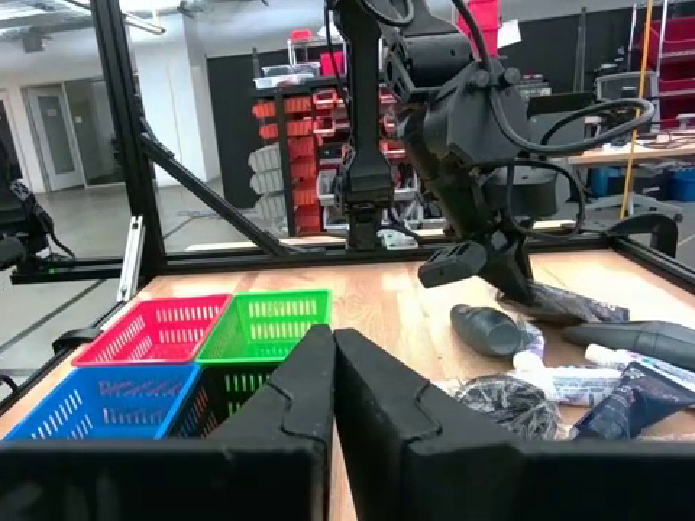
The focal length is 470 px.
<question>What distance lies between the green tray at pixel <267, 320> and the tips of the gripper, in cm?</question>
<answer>The fingertips are 41.9 cm from the green tray at pixel <267, 320>.</answer>
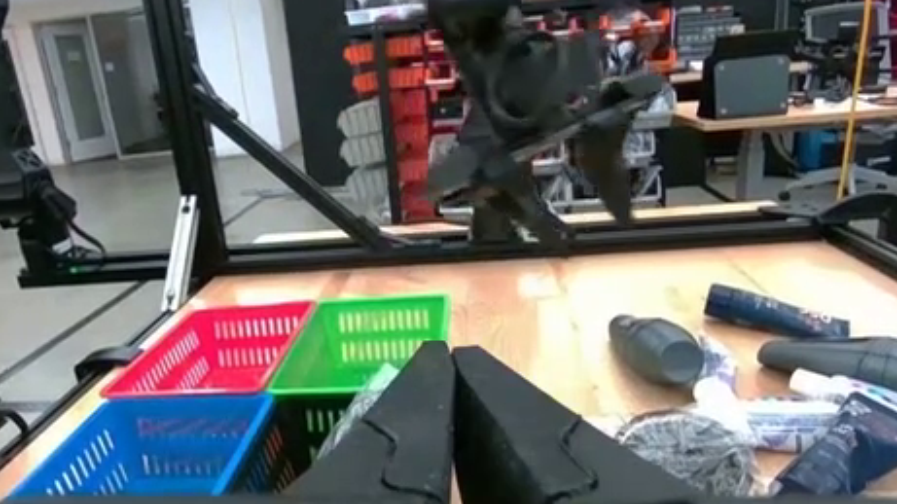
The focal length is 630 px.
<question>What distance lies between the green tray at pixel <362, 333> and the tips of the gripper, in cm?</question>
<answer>The fingertips are 41.8 cm from the green tray at pixel <362, 333>.</answer>
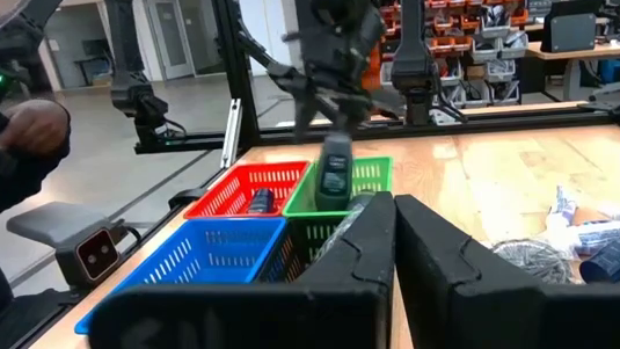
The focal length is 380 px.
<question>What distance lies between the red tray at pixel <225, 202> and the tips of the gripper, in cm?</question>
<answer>The fingertips are 43.2 cm from the red tray at pixel <225, 202>.</answer>
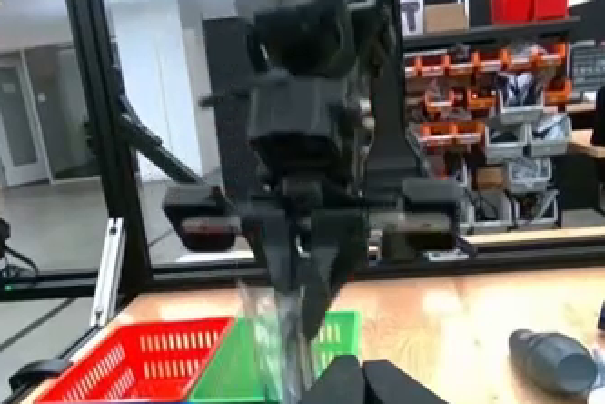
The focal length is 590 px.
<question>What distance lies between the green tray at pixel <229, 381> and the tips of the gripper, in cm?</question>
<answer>The fingertips are 36.0 cm from the green tray at pixel <229, 381>.</answer>
